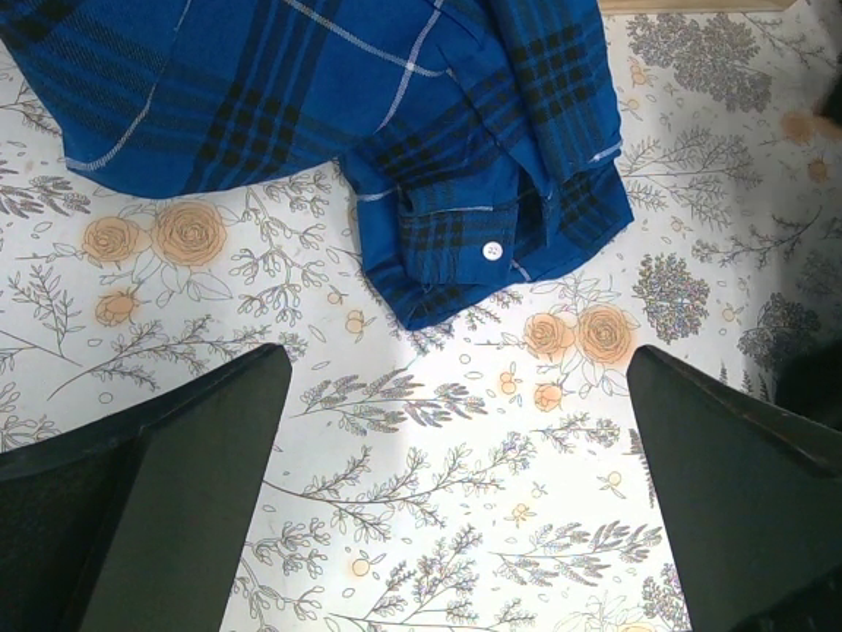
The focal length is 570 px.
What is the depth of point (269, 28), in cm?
23.7
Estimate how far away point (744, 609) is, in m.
0.09
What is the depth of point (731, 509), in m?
0.10
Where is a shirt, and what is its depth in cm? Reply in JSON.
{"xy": [199, 60], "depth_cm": 21.3}
